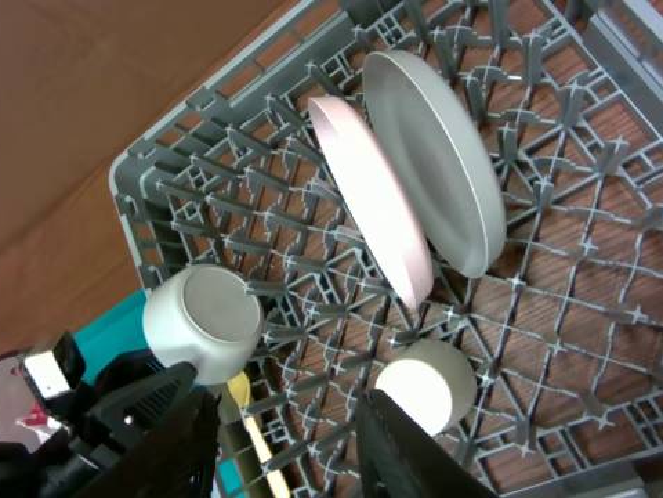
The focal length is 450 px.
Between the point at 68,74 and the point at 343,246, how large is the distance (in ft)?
1.268

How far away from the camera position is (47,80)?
1.626 feet

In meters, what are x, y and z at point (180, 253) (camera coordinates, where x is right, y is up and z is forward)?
(-0.190, -0.006, 0.545)

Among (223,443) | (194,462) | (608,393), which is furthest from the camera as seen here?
(223,443)

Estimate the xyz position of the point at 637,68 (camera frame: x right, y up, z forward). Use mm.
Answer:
(229, 136, 361)

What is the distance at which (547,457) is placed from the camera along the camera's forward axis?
1.279 feet

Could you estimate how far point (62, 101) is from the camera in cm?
53.3

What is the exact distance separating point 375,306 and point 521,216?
0.522 feet

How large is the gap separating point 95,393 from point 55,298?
0.393 meters

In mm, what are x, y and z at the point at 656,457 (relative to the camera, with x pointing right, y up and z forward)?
(242, -156, 361)

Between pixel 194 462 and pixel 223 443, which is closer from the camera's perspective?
pixel 194 462

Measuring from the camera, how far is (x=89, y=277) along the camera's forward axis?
2.108ft

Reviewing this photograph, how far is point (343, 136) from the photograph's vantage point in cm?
28.8

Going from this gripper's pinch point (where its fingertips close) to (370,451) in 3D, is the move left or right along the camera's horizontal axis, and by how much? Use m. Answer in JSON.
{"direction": "right", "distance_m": 0.017}

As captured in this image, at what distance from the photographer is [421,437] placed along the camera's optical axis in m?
0.072

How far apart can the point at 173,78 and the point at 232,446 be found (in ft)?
1.530

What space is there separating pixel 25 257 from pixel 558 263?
0.773m

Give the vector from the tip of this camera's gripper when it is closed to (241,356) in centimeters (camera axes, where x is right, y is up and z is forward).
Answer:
(-7.2, -6.3, 30.7)

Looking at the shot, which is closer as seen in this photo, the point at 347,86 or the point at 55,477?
the point at 55,477

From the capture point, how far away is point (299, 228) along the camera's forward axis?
49.4 cm

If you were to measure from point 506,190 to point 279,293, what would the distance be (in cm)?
24.8

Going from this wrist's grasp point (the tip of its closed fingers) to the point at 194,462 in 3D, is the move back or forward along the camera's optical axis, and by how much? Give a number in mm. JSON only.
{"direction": "back", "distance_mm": 18}

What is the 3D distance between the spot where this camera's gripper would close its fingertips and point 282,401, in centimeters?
40.1

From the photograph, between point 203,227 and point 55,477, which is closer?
point 55,477

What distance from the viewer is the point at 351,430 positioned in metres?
0.452

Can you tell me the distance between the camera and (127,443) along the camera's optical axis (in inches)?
13.40

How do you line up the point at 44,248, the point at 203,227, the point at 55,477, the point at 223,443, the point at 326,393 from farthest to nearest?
the point at 44,248 > the point at 203,227 > the point at 326,393 > the point at 223,443 > the point at 55,477
